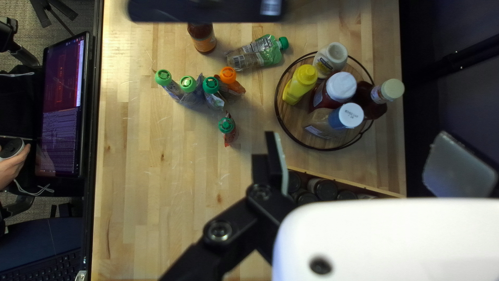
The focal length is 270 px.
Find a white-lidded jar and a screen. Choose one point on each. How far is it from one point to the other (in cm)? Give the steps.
White-lidded jar: at (324, 62), depth ≈ 55.6 cm
Screen: at (62, 104), depth ≈ 70.9 cm
Offset in the image plane ≈ 64.0 cm
Depth offset = 70.9 - 55.6 = 15.3 cm
Total distance = √(offset in the image plane² + depth offset²) = √(64.0² + 15.3²) = 65.8 cm
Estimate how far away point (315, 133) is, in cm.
62.6
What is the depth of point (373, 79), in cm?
69.4
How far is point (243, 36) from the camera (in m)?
0.701
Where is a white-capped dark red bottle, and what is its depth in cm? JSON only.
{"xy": [340, 87], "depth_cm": 51.3}
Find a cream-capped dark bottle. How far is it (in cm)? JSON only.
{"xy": [388, 90], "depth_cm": 45.7}
